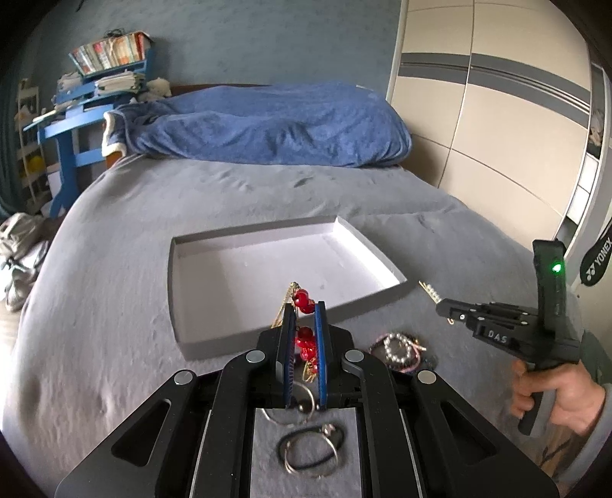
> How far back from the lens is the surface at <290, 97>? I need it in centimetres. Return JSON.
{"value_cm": 98.2}
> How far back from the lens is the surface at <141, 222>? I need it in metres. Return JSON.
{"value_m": 0.389}
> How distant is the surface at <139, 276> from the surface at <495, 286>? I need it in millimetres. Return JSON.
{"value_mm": 643}
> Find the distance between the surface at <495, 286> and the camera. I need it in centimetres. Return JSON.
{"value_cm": 37.3}
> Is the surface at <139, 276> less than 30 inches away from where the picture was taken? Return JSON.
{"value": true}
